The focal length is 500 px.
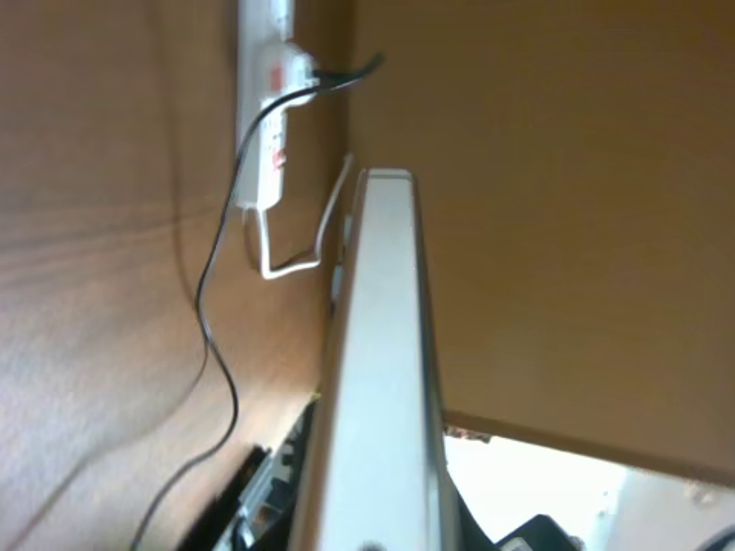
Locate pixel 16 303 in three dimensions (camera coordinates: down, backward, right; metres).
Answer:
(0.015, -0.264, -0.182)

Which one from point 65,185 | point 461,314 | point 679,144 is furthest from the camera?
point 461,314

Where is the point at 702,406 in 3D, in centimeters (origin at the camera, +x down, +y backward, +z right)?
(22.0, -80.5, 56.3)

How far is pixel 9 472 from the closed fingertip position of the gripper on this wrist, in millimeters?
276

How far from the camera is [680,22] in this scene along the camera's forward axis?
0.680 metres

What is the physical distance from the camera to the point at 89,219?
30.6 centimetres

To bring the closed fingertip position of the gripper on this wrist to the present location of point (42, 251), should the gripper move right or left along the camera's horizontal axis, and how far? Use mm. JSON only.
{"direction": "left", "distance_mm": 180}

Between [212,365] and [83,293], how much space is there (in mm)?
200

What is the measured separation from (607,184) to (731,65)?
0.742 ft

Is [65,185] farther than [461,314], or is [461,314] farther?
[461,314]

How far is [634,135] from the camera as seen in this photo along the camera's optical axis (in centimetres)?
72.9

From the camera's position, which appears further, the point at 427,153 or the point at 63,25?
the point at 427,153

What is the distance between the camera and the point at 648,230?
757 millimetres

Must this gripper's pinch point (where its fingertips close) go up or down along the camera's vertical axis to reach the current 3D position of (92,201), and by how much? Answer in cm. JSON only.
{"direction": "up", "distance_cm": 7.9}

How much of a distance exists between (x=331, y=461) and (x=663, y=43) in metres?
0.836

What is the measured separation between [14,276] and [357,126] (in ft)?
2.155

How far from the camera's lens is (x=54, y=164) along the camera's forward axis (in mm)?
276

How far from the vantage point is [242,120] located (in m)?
0.473

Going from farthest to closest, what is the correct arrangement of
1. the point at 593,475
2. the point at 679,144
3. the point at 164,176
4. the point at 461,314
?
the point at 593,475 → the point at 461,314 → the point at 679,144 → the point at 164,176

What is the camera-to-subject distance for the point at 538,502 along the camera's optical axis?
2.698 m

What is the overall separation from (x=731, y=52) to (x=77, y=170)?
82.0 cm

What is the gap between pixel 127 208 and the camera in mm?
339

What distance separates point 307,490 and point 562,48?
0.808 metres

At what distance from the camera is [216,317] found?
490 millimetres

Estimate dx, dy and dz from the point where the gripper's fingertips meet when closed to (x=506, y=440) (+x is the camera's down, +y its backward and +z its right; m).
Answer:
(0.273, -0.819, 0.256)

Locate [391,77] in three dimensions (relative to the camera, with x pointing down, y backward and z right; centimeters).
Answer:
(-32.3, -81.0, 4.0)
